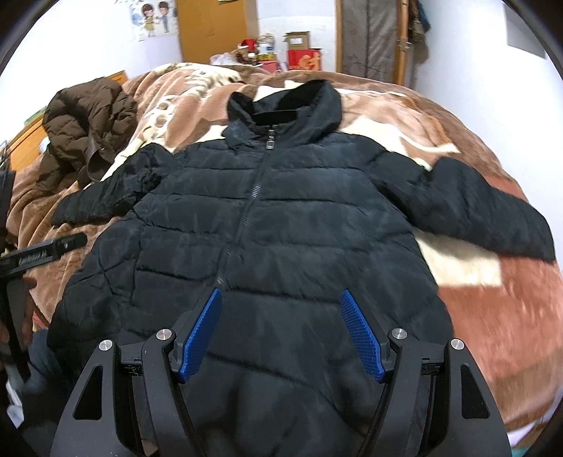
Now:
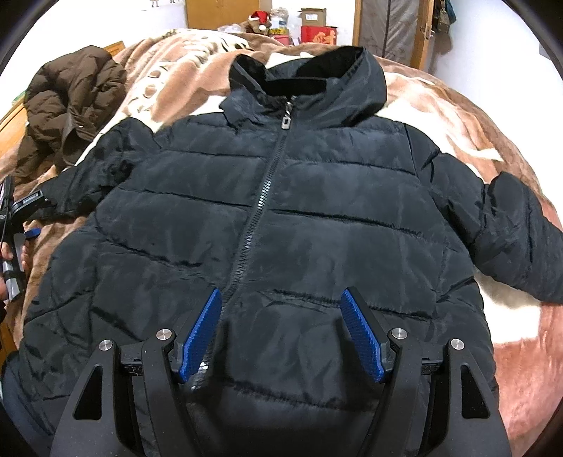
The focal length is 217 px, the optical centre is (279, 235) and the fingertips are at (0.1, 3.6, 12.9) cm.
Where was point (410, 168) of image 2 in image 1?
[357, 165]
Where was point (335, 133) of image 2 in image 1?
[304, 148]
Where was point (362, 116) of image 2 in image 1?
[324, 134]
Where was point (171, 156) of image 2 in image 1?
[190, 171]
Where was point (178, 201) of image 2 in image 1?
[200, 198]
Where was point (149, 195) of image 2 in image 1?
[177, 196]
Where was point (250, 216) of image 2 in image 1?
[247, 203]
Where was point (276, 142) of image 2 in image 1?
[263, 158]
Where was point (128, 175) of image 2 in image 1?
[157, 184]
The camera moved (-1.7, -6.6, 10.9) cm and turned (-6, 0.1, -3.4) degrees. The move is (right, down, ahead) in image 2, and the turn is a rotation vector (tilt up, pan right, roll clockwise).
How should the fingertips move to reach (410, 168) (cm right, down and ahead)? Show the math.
Same point in image 1: (357, 165)
Lens distortion: too large to triangulate
Depth ≈ 21.4 cm
Right of the camera ≈ 15.4 cm
Down from the camera ≈ -7.9 cm
From the fingertips = (right, down, depth) - fingertips = (15.4, -7.9, 21.4) - (0.1, 3.6, 12.9) = (15.3, -11.5, 8.5) cm
Between the fingers? no
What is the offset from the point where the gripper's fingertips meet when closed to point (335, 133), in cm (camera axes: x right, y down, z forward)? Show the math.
Same point in image 1: (304, 148)
Lens distortion: too large to triangulate
Depth ≈ 24.9 cm
Right of the camera ≈ 7.2 cm
Down from the camera ≈ -13.1 cm
From the fingertips = (right, down, depth) - fingertips = (7.2, -13.1, 24.9) - (0.1, 3.6, 12.9) = (7.1, -16.7, 12.0) cm
Between the fingers? no
